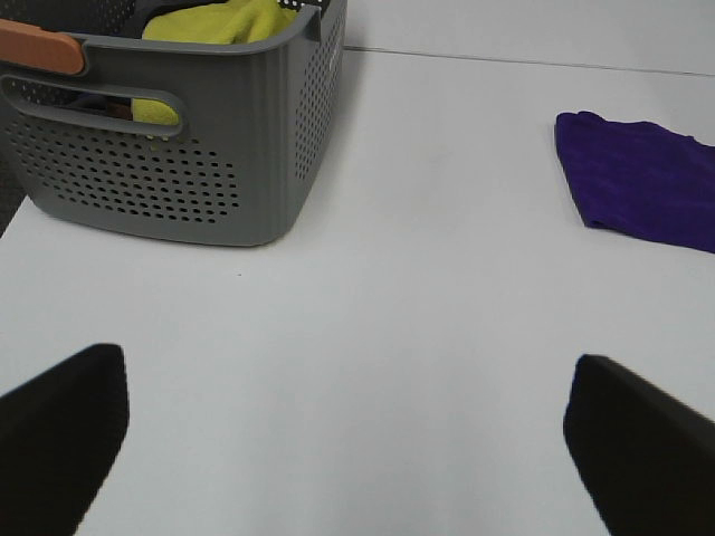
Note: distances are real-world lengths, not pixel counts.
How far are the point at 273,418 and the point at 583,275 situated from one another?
10.47 inches

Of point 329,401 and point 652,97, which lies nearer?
point 329,401

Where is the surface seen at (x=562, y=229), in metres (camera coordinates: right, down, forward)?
(0.178, -0.012, 0.477)

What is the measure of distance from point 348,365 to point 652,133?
0.396 m

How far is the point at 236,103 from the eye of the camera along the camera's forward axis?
334 mm

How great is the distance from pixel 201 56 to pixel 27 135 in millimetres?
167

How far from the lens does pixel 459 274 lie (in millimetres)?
441

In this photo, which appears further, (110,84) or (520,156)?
(520,156)

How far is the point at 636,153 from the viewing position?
1.737ft

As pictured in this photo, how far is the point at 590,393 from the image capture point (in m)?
0.112

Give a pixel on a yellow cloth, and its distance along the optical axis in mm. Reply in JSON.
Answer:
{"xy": [223, 21], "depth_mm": 484}

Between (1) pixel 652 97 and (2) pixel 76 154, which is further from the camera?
(1) pixel 652 97

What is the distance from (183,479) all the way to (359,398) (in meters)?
0.118

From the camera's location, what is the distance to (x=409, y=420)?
36.3 cm

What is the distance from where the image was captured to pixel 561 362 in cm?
39.2

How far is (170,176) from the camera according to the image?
0.390 metres

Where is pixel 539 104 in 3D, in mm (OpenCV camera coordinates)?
(199, -151, 602)

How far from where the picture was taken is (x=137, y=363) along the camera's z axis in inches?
15.09
